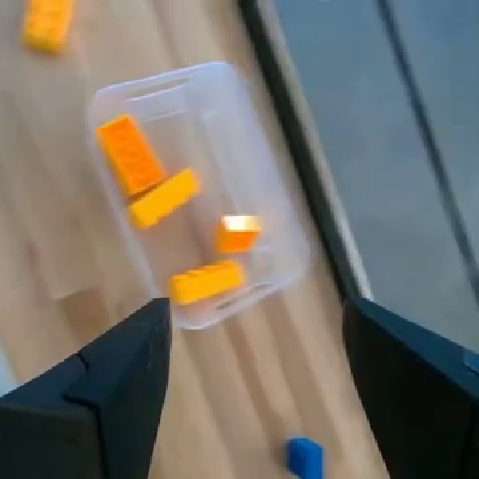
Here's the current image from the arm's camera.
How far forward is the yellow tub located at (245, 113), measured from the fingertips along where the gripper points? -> 382 mm
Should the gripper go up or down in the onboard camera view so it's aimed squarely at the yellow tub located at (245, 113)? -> up
